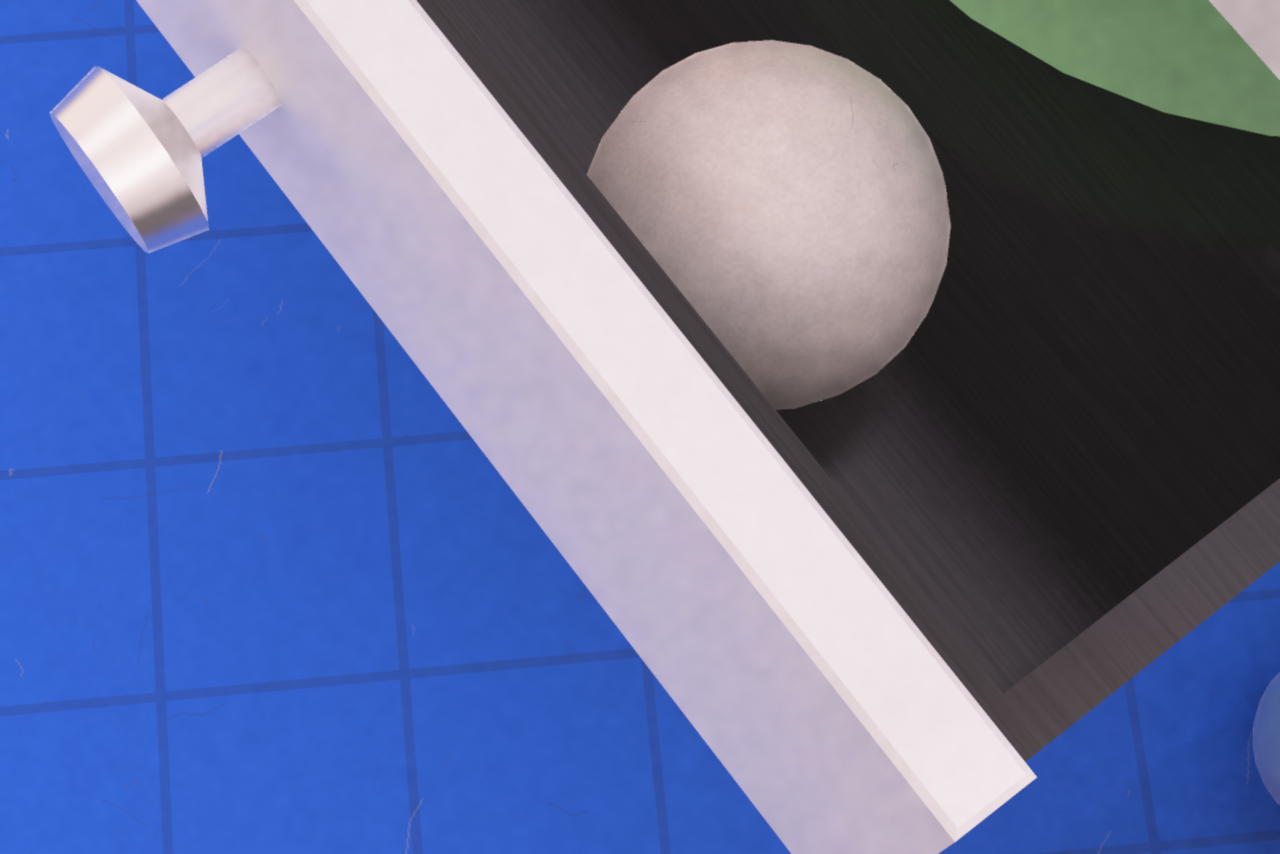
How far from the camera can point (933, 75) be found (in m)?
0.41

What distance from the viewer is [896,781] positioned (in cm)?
27.5

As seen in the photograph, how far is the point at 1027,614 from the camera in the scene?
38.4cm

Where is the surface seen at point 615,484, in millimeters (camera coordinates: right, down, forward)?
(-3, 7, 309)

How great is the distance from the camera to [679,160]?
0.35 metres

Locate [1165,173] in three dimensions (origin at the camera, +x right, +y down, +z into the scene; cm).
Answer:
(8.9, -4.3, 40.6)

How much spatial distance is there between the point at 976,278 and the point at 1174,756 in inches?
6.25

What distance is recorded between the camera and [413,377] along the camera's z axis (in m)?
0.53

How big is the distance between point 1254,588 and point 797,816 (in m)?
0.21

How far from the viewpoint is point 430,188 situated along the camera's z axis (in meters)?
0.29

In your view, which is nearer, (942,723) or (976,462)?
(942,723)

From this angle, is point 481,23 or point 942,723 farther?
point 481,23

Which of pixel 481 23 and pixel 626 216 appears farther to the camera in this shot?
pixel 481 23

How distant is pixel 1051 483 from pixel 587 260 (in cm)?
13.2

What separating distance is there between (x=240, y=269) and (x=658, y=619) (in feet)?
0.72

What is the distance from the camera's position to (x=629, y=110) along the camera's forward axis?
1.186 feet

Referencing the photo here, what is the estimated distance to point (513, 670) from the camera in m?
0.51
